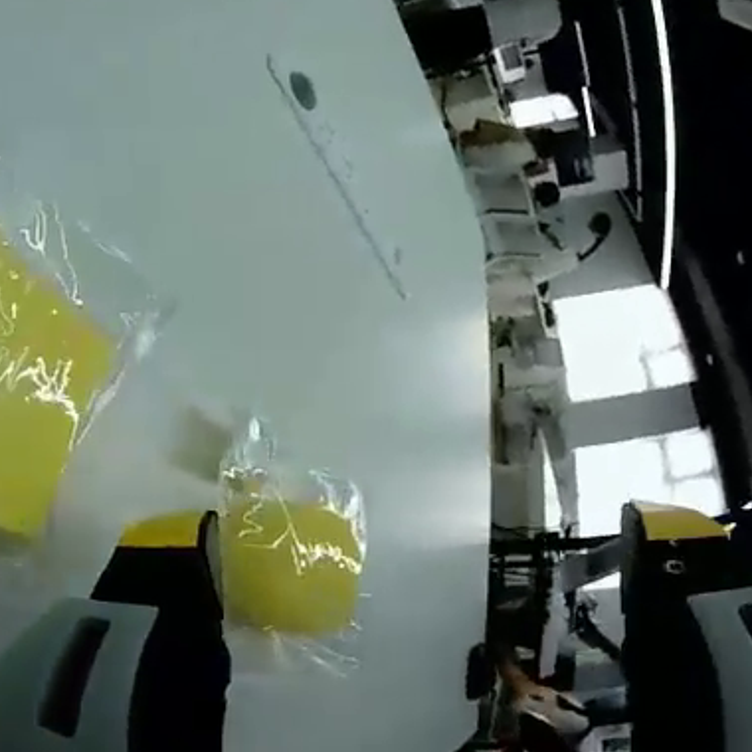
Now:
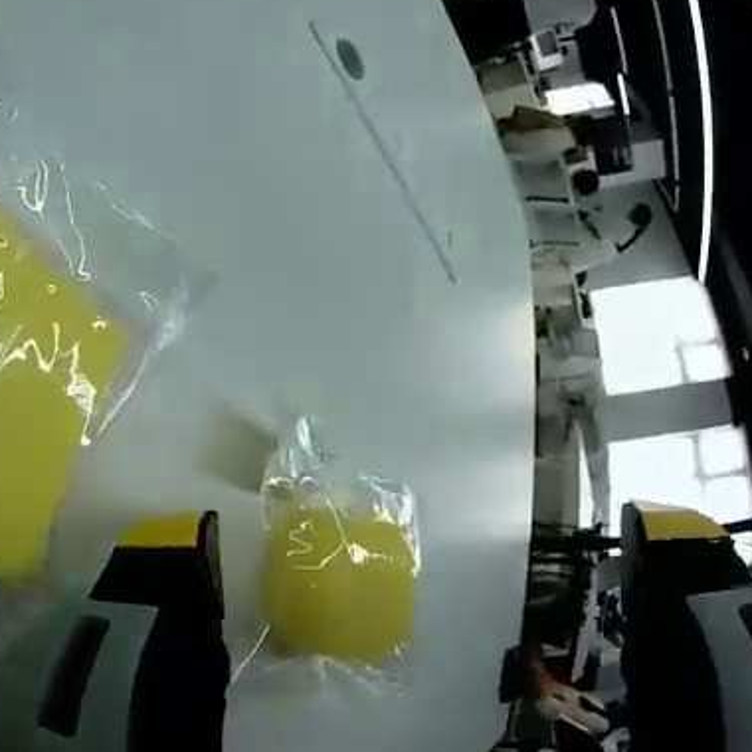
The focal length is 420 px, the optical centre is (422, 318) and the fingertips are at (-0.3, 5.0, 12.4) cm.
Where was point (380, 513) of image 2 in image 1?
[326, 504]
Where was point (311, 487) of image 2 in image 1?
[262, 478]
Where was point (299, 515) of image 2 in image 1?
[252, 501]
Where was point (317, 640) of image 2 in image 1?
[269, 615]
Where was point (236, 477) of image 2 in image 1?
[198, 469]
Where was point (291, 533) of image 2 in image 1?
[245, 515]
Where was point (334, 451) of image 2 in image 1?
[284, 447]
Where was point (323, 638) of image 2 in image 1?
[275, 614]
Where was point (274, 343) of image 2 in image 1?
[231, 353]
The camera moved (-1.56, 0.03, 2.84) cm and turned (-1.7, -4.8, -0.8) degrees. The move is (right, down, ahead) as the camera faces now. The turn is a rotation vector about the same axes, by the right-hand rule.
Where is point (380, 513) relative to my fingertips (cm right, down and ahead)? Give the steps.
In image 1: (326, 504)
Lens distortion: too large to triangulate
Depth by eye ≈ 18.6 cm
Right of the camera ≈ -2.0 cm
Down from the camera ≈ 9.4 cm
Offset = (right, down, depth) − fingertips = (-2.0, 9.4, 18.6) − (-0.3, 5.0, 12.4) = (-1.7, 4.4, 6.2) cm
If I closed now, would that point be between the fingertips? no
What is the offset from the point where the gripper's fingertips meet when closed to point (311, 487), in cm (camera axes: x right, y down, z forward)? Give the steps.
In image 1: (262, 478)
Lens distortion: too large to triangulate
Depth by eye ≈ 17.6 cm
Right of the camera ≈ -5.0 cm
Down from the camera ≈ 7.7 cm
Offset = (right, down, depth) − fingertips = (-5.0, 7.7, 17.6) − (-0.3, 5.0, 12.4) = (-4.7, 2.7, 5.2) cm
If I closed now, would that point be between the fingertips? no
